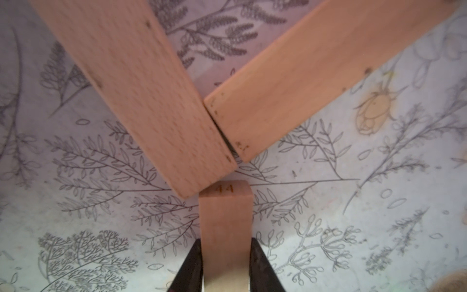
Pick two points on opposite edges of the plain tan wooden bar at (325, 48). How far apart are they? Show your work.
Actual size ≈ 2.9 cm
Opposite edges: (304, 18), (352, 85)
Size in pixels = sqrt((352 - 304)^2 + (85 - 18)^2) = 82 px
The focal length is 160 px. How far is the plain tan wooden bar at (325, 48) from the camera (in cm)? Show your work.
Distance from the camera = focal length * actual size / size in pixels = 160 * 2.9 / 82 = 5.7 cm
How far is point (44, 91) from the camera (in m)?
0.064
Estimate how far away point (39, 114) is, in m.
0.066
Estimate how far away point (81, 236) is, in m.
0.086
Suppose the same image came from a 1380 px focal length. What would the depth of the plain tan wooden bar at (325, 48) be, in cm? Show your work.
Distance from the camera = focal length * actual size / size in pixels = 1380 * 2.9 / 82 = 48.8 cm
